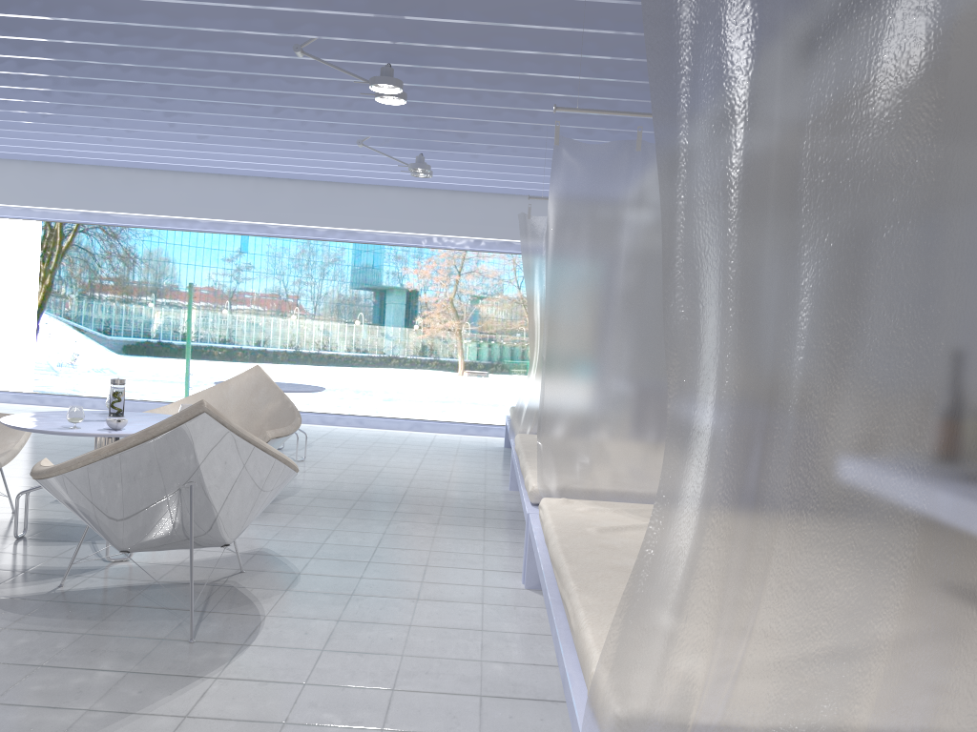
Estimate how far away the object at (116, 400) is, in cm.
373.7
